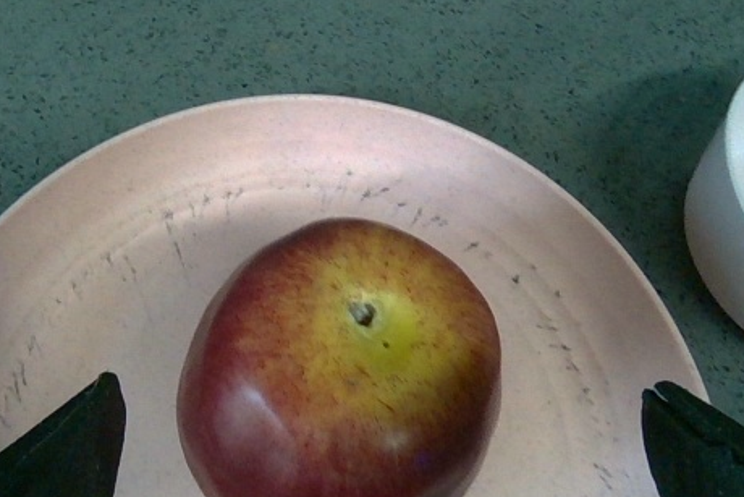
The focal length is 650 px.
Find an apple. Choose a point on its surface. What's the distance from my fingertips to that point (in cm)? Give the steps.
Where the fingertips would meet: at (375, 401), depth ~ 10.2 cm
Apple: at (340, 392), depth ~ 12.4 cm
Ahead = object depth - fingertip depth = 12.4 - 10.2 = 2.2 cm
Right of the fingertips ~ -0.5 cm
Down from the fingertips ~ 0.3 cm
Total distance = sqrt(ahead**2 + right**2 + down**2) = sqrt(2.2**2 + (-0.5)**2 + 0.3**2) = 2.3 cm
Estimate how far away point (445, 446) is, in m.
0.126
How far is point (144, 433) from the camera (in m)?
0.189
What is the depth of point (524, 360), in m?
0.205
